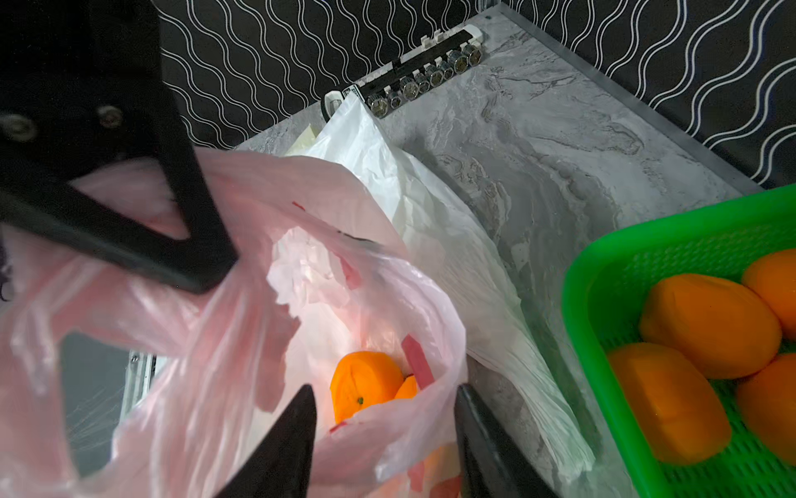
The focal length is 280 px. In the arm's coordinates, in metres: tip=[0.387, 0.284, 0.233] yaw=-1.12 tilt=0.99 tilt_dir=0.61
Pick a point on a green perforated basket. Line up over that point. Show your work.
Green perforated basket: pixel (709, 241)
Going straight down, the gripper lands at: (438, 408)
Error right in the picture: about 0.223 m
Error up in the picture: about 0.107 m
Picture right, in the arm's axes = (cos(yaw), sin(yaw)) = (cos(-1.12), sin(-1.12)) = (0.436, -0.900)
Picture up, in the arm's axes = (-sin(yaw), cos(yaw)) = (0.900, 0.436)
Move = error right * picture right + error up * picture up = 0.223 * (0.436, -0.900) + 0.107 * (0.900, 0.436) = (0.194, -0.154) m
Goal = tip + move = (0.387, 0.284) + (0.194, -0.154) = (0.581, 0.130) m
Length of the move = sqrt(0.194^2 + (-0.154)^2) = 0.248 m
Lined up before the move (within 0.02 m)? 0.248 >= 0.02, so no
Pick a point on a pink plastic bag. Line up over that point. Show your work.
Pink plastic bag: pixel (73, 286)
Going straight down, the gripper lands at: (438, 408)
Error right in the picture: about -0.072 m
Error up in the picture: about 0.023 m
Picture right, in the arm's axes = (cos(yaw), sin(yaw)) = (cos(-1.12), sin(-1.12)) = (0.436, -0.900)
Picture up, in the arm's axes = (-sin(yaw), cos(yaw)) = (0.900, 0.436)
Move = error right * picture right + error up * picture up = -0.072 * (0.436, -0.900) + 0.023 * (0.900, 0.436) = (-0.011, 0.075) m
Goal = tip + move = (0.387, 0.284) + (-0.011, 0.075) = (0.376, 0.359) m
Length of the move = sqrt((-0.011)^2 + 0.075^2) = 0.076 m
Lined up before the move (within 0.02 m)? 0.076 >= 0.02, so no
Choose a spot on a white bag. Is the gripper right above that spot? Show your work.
White bag: pixel (369, 158)
Going straight down, the gripper lands at: (438, 408)
Error right in the picture: about -0.064 m
Error up in the picture: about 0.265 m
Picture right, in the arm's axes = (cos(yaw), sin(yaw)) = (cos(-1.12), sin(-1.12)) = (0.436, -0.900)
Picture up, in the arm's axes = (-sin(yaw), cos(yaw)) = (0.900, 0.436)
Move = error right * picture right + error up * picture up = -0.064 * (0.436, -0.900) + 0.265 * (0.900, 0.436) = (0.211, 0.173) m
Goal = tip + move = (0.387, 0.284) + (0.211, 0.173) = (0.598, 0.457) m
Length of the move = sqrt(0.211^2 + 0.173^2) = 0.273 m
Lined up (within 0.02 m)? 0.273 >= 0.02, so no
